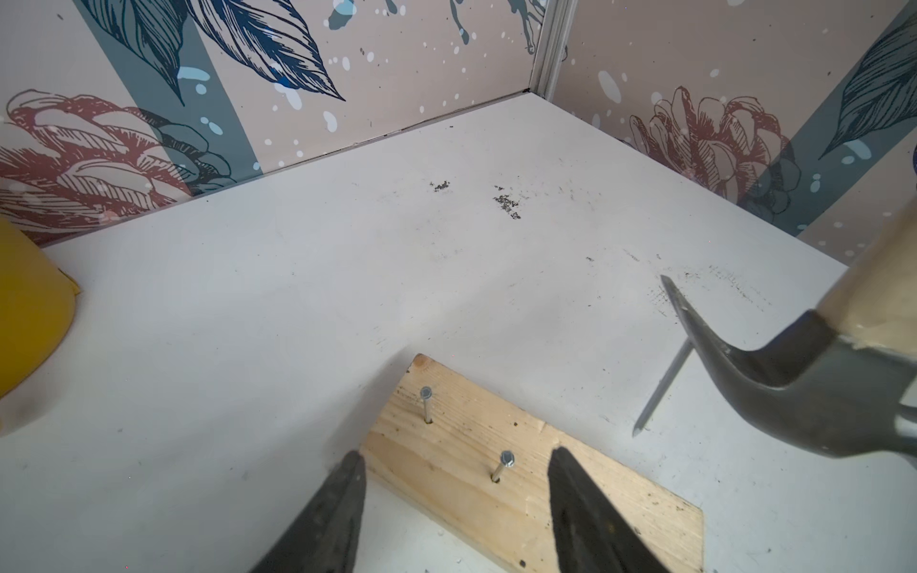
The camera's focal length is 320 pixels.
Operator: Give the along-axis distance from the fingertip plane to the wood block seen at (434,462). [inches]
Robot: 2.7 in
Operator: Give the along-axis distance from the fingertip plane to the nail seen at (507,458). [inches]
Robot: 1.7 in
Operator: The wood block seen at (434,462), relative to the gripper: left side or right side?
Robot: Left
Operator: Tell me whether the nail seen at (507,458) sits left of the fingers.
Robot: Nope
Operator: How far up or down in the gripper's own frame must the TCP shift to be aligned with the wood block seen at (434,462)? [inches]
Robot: Down: 3.8 in
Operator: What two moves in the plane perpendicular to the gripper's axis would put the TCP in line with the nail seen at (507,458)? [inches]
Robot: Right: 1.0 in, down: 2.4 in
